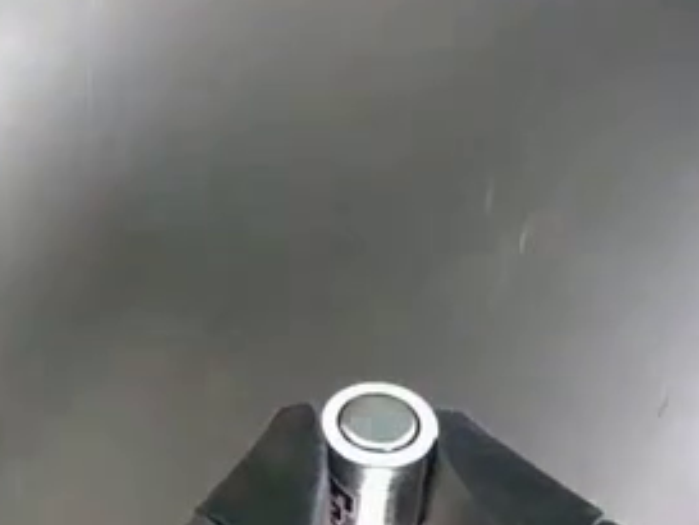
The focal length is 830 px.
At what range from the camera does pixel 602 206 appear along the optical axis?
0.238 meters

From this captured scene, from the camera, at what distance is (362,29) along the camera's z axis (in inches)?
8.31

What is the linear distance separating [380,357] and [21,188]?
0.100 metres

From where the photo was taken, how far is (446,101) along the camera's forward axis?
0.220 m

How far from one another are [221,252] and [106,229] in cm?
2.9

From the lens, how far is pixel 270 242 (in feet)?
0.689

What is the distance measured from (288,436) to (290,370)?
12.0 centimetres

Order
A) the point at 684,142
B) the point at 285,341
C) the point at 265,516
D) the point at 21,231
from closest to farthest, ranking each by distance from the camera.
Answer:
the point at 265,516 < the point at 21,231 < the point at 285,341 < the point at 684,142

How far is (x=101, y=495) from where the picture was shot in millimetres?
204

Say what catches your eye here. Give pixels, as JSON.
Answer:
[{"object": "silvery battery", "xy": [362, 516]}]

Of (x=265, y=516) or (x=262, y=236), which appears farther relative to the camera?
(x=262, y=236)

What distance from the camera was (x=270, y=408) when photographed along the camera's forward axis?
0.704 ft

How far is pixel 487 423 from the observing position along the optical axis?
0.770 feet

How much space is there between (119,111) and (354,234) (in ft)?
0.217

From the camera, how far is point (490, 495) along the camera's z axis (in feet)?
0.262

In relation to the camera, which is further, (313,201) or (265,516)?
(313,201)

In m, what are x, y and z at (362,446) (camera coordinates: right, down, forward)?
(0.001, 0.022, 0.096)

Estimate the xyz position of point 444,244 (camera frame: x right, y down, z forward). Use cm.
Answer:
(2.5, -0.5, 22.4)
